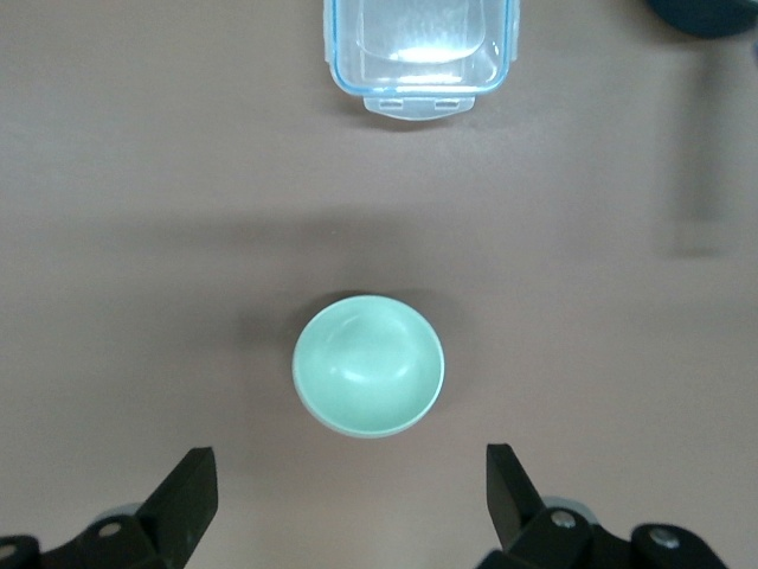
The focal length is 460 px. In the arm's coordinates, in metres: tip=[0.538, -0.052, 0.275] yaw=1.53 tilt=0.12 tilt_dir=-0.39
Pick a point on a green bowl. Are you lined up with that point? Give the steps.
Green bowl: pixel (367, 360)
Going straight down, the gripper lands at: (379, 283)
Offset right in the image ≈ -0.012 m
Offset up in the image ≈ -0.079 m
Image right, in the arm's axes = (cos(yaw), sin(yaw)) = (cos(1.53), sin(1.53)) = (0.041, 0.999)
Image up, in the arm's axes = (-sin(yaw), cos(yaw)) = (-0.999, 0.041)
Move = offset right · image right + offset up · image up = -0.012 · (0.041, 0.999) + (-0.079) · (-0.999, 0.041) = (0.078, -0.015) m
Target = tip + move = (0.538, -0.052) + (0.078, -0.015) = (0.616, -0.067) m
Distance to move = √(0.078² + (-0.015)²) = 0.079 m
Lined up (within 0.02 m)? 0.079 ≥ 0.02, so no
